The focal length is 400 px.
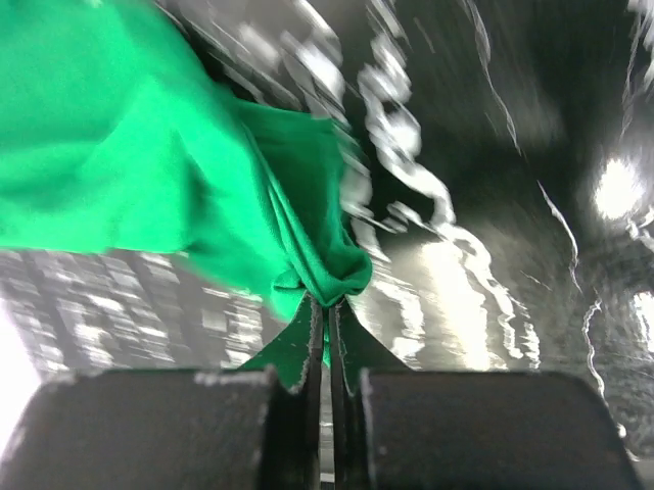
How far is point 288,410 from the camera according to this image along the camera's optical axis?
0.05 meters

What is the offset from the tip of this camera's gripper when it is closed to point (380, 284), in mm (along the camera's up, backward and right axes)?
(-3, -108, 34)

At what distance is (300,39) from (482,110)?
0.12 metres

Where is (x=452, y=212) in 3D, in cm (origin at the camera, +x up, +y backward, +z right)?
(2.0, -22.0, 6.7)

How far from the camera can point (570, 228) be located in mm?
192

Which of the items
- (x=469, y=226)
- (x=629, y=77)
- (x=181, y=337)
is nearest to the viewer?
(x=629, y=77)

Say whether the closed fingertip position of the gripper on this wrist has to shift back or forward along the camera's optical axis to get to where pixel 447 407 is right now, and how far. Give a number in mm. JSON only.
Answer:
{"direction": "back", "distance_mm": 117}

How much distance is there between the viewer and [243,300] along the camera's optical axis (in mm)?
330

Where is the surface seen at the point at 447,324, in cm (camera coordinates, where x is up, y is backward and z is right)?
(-4.5, -24.0, 7.0)

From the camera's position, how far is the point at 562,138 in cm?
18.4

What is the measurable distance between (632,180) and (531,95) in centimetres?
5.8

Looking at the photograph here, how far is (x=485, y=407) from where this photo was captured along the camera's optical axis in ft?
0.11

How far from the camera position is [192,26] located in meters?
0.28

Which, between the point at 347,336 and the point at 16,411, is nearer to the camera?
the point at 347,336

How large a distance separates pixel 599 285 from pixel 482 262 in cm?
5.5

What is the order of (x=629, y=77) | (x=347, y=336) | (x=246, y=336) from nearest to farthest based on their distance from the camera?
(x=347, y=336)
(x=629, y=77)
(x=246, y=336)

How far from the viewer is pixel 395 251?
24.5 cm

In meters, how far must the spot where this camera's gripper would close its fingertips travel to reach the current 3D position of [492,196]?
0.11

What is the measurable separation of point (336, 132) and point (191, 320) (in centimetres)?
23.6

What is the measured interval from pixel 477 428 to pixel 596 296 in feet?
0.66

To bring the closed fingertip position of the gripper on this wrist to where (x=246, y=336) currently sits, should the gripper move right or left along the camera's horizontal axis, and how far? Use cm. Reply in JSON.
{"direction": "left", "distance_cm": 7.0}

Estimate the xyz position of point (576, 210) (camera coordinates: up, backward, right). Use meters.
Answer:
(0.018, -0.189, 0.117)

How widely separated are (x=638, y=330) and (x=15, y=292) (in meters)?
0.75

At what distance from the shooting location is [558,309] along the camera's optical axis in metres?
0.20

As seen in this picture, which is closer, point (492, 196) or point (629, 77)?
point (629, 77)

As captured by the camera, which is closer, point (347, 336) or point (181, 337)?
point (347, 336)

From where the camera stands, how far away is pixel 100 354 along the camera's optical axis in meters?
0.50
